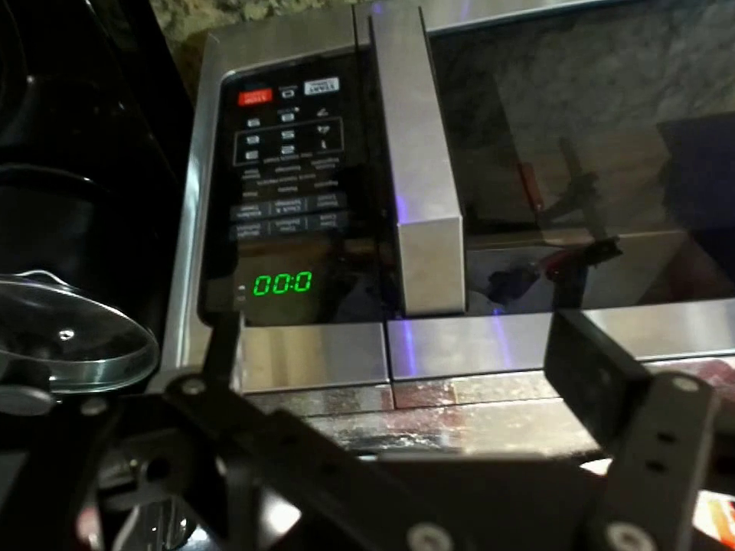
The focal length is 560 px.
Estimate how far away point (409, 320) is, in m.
0.232
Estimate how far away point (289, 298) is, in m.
0.249
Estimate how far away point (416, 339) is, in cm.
22.7
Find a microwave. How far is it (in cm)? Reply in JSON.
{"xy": [478, 165], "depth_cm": 27.0}
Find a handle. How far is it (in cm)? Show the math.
Position in the image: (427, 197)
Edges: (389, 160), (449, 153)
Size in the image = √((449 - 389)² + (160 - 153)²) = 60 px
Real size ≈ 2.4 cm
Distance = focal length · real size / size in the image = 560 · 2.4 / 60 = 22.4 cm
